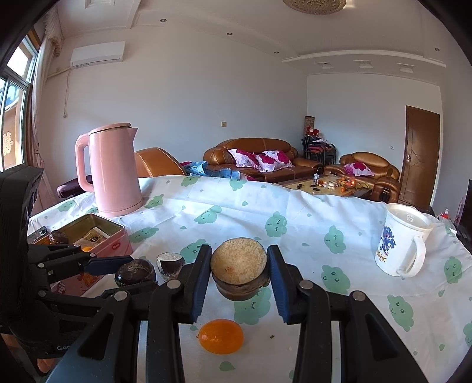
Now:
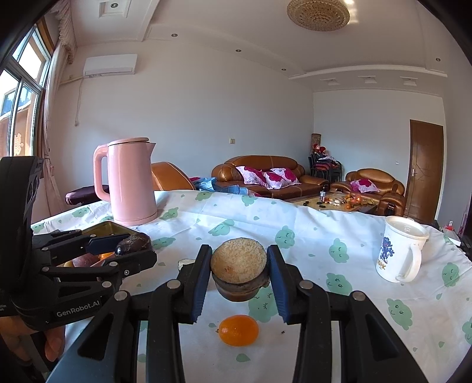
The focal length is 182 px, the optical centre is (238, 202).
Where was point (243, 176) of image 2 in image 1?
[235, 159]
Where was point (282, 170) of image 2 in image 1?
[275, 152]
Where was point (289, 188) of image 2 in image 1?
[283, 170]
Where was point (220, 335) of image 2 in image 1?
[200, 342]
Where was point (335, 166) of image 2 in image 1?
[329, 149]
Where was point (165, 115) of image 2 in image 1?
[155, 100]
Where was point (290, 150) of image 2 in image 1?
[283, 132]
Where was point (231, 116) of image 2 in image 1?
[222, 99]
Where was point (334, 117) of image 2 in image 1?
[328, 100]
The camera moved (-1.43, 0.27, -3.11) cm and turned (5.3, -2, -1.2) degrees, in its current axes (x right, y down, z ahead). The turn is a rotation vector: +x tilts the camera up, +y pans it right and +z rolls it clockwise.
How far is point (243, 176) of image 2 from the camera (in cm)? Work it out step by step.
Same point in image 1: (235, 159)
Lens distortion: small
Without the rotation = (235, 159) rotated by (-5.3, 2, 1.2) degrees = (242, 176)
Disparity in x = 242 − 243 = -1 px, too small to triangulate
Depth ≈ 261.1 cm
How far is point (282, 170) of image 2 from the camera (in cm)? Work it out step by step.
Same point in image 1: (275, 152)
Lens distortion: small
Without the rotation = (275, 152) rotated by (-5.3, 2, 1.2) degrees = (282, 170)
Disparity in x = 282 − 282 = 0 px, too small to triangulate
Depth ≈ 309.4 cm
